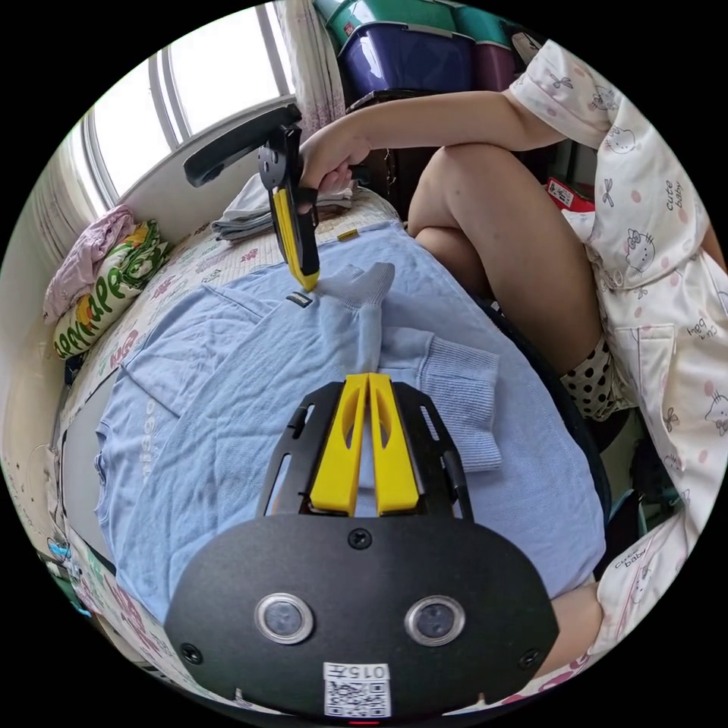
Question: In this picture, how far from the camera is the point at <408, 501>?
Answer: Around 59 mm

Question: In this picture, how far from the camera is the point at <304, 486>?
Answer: Around 63 mm

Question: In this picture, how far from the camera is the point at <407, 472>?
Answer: Around 68 mm

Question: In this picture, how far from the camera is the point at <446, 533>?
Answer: Around 43 mm

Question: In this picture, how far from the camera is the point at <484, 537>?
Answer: Around 40 mm

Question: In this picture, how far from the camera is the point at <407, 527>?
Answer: Around 46 mm

